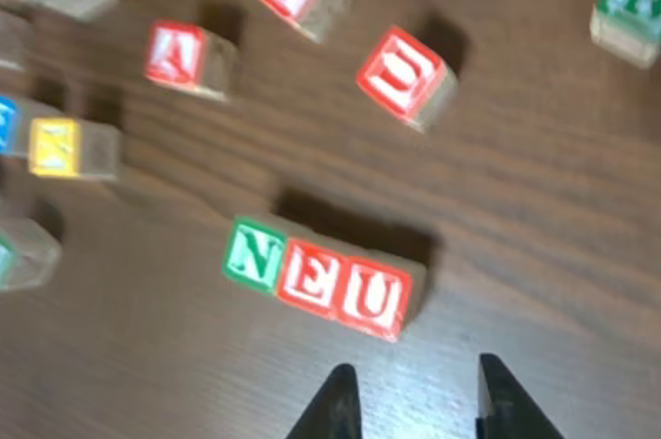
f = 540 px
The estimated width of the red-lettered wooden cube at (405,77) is 4.1 centimeters.
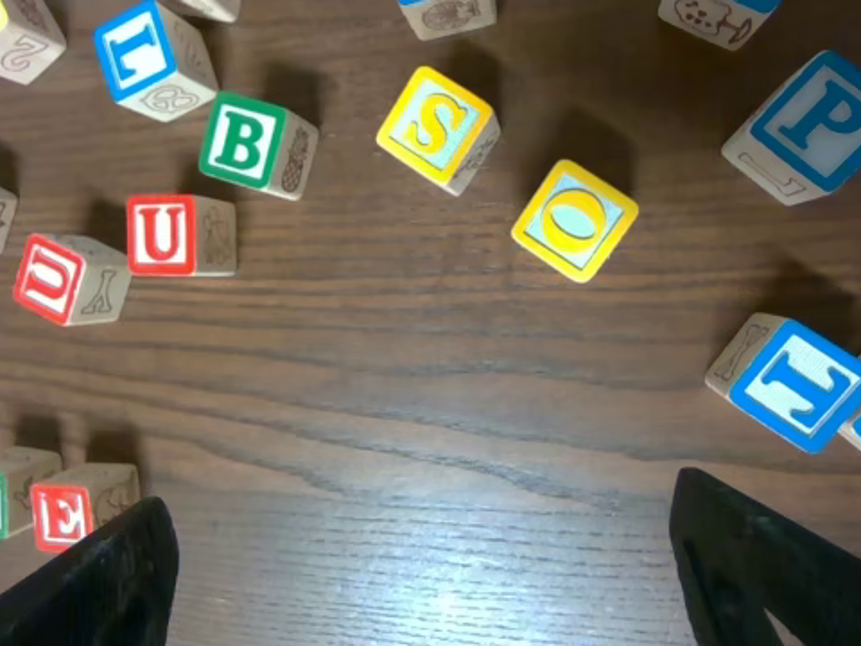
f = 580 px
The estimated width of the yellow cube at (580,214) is 2.9 centimeters.
